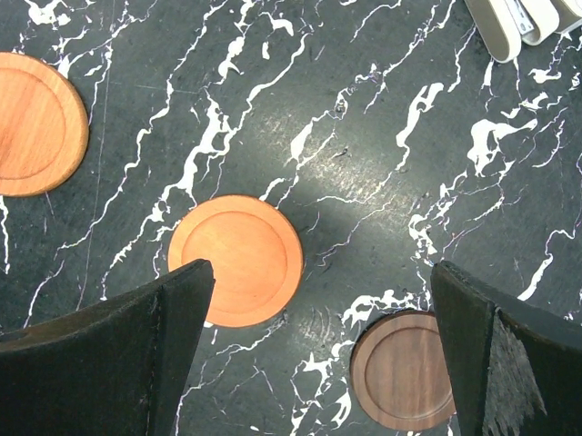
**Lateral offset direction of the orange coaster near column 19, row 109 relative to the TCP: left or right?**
Left.

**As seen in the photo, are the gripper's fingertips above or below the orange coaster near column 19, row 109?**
Below.

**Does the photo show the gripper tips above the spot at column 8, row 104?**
No.

